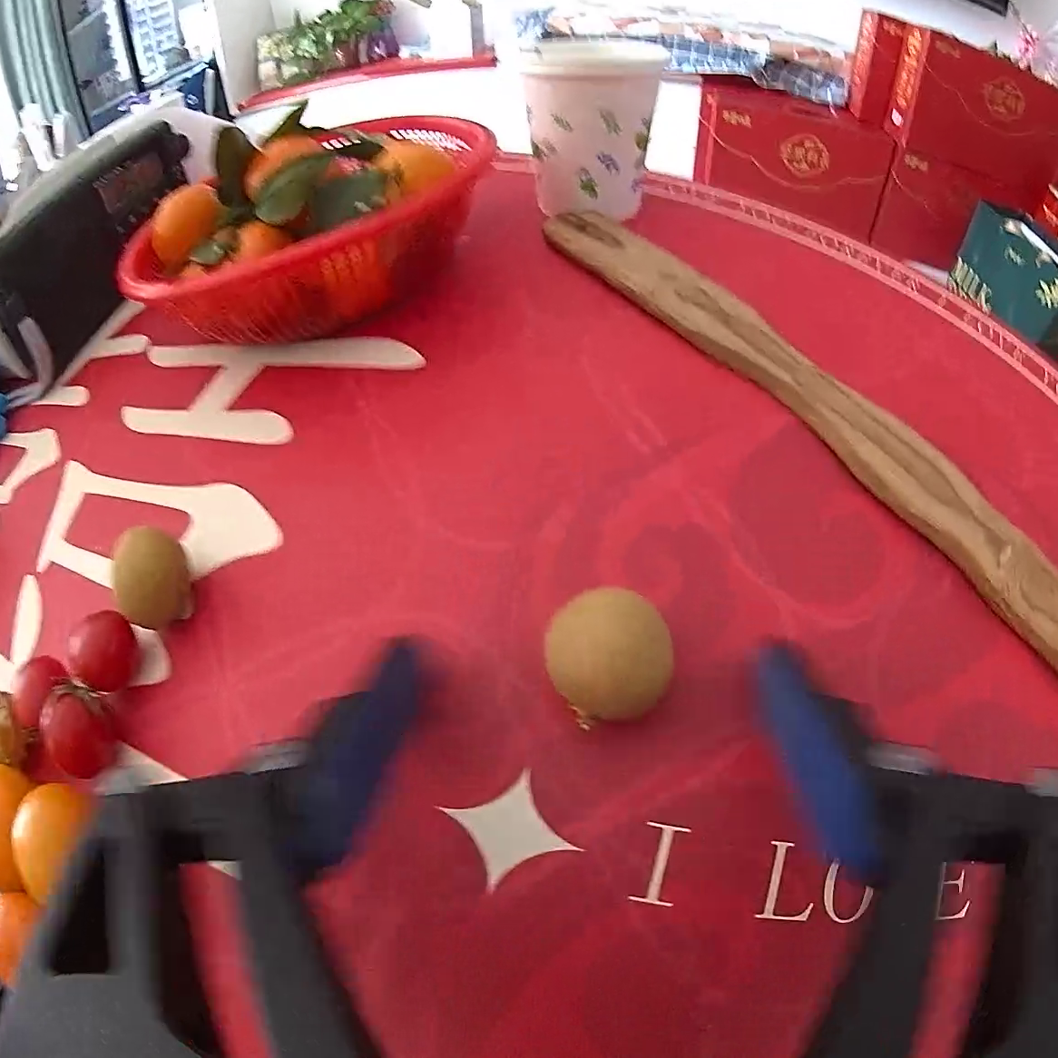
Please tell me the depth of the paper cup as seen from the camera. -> About 0.201 metres
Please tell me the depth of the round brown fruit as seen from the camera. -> About 0.102 metres
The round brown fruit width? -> About 0.025 metres
